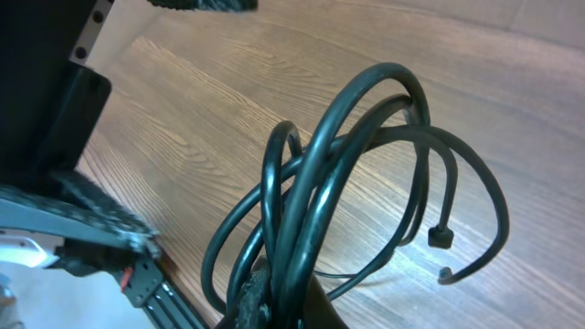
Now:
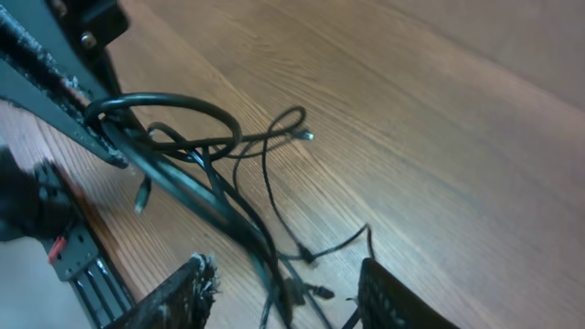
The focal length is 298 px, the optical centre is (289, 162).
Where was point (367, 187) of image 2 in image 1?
[404, 176]
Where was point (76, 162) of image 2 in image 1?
[129, 199]
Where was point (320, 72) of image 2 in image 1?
[337, 76]
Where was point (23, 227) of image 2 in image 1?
[95, 263]
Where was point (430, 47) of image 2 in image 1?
[440, 32]
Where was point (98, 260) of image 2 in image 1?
[163, 283]
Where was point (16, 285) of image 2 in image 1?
[96, 317]
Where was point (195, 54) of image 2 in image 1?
[218, 83]
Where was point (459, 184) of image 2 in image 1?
[497, 156]
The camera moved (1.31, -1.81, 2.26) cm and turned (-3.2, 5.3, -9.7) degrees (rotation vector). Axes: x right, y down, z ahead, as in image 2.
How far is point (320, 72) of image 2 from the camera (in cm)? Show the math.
Same point in image 1: (337, 76)
Lens distortion: small
With the camera's turn undone = (337, 76) rotated by (3.2, -5.3, 9.7) degrees = (325, 66)
Parallax in y = 66 - 72 = -6 px, too small to triangulate
Depth by eye: about 59.5 cm
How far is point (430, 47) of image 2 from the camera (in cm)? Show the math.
Same point in image 1: (440, 32)
Lens distortion: small
With the camera's turn undone = (440, 32) rotated by (3.2, -5.3, 9.7) degrees = (430, 43)
Parallax in y = 43 - 47 = -4 px, too small to triangulate
Depth by eye: about 58.7 cm
